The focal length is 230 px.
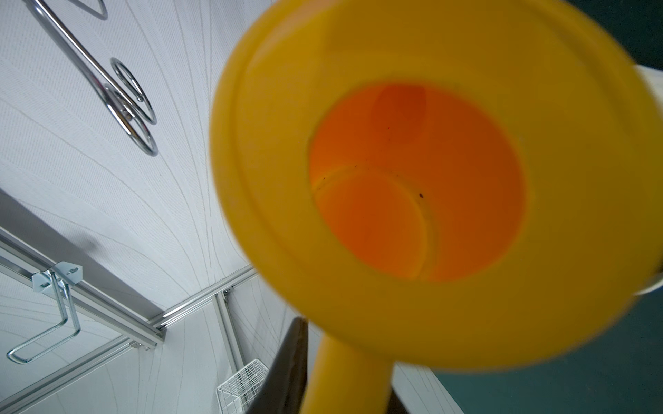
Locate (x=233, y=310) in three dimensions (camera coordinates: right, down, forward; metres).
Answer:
(-0.298, 0.322, 0.731)

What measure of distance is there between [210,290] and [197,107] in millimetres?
554

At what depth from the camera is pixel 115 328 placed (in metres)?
0.551

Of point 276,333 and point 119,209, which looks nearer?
point 119,209

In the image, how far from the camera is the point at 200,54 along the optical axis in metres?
0.384

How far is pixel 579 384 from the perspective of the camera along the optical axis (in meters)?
0.258

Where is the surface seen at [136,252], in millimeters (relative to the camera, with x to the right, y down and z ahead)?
(-451, 113, 545)

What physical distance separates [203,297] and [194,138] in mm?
504

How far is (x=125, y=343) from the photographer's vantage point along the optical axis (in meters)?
0.652

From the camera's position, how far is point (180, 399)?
589mm

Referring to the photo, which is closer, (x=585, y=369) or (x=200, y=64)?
(x=585, y=369)

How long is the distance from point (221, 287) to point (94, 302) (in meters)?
0.315

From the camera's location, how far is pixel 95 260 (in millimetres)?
501

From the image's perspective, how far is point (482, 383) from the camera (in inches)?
15.74

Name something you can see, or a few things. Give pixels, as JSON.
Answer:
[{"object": "yellow watering can", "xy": [416, 180]}]

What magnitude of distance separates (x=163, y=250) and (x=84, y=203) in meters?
0.196

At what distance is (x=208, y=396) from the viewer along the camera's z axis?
0.586 metres

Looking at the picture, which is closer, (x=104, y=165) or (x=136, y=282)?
(x=104, y=165)
